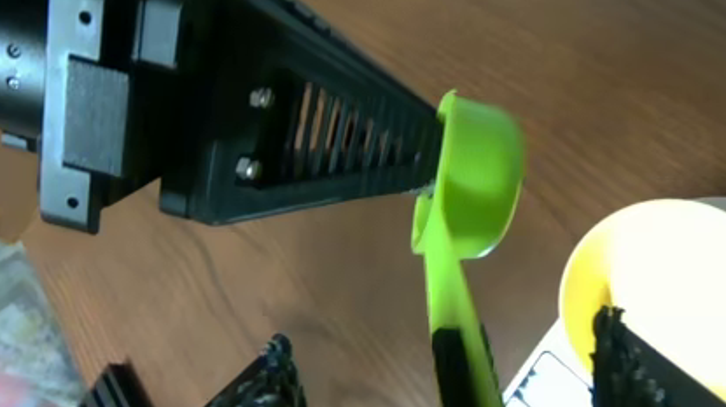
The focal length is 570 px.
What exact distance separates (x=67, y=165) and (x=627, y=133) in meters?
0.392

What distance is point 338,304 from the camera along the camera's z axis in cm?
52.3

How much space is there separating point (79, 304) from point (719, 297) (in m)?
0.713

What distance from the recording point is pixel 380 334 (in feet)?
1.601

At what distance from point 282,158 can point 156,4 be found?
54 mm

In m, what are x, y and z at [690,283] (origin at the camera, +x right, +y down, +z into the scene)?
(0.197, 0.049, 0.323)

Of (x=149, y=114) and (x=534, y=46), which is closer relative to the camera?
(x=149, y=114)

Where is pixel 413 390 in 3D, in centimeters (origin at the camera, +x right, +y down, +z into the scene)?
(4.2, 14.8, 45.4)

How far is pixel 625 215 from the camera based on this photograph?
1.057 feet

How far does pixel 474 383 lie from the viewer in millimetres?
86

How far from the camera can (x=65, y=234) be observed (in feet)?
2.712

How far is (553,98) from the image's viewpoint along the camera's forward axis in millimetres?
463

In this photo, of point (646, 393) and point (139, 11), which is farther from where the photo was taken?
point (139, 11)

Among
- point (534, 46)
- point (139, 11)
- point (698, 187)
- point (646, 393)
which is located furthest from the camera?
point (534, 46)

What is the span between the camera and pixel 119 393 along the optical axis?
2.042 ft

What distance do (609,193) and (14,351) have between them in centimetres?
99.8

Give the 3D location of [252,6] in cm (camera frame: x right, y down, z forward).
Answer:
(-2.8, -5.2, 15.1)

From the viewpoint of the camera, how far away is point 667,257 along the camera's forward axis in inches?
13.11

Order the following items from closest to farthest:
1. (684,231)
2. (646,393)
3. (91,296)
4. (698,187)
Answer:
(646,393) < (684,231) < (698,187) < (91,296)

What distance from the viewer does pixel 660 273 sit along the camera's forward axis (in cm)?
33.5

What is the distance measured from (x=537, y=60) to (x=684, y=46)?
0.120 metres

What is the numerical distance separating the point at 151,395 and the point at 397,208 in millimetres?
334

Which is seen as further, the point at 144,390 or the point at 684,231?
the point at 144,390
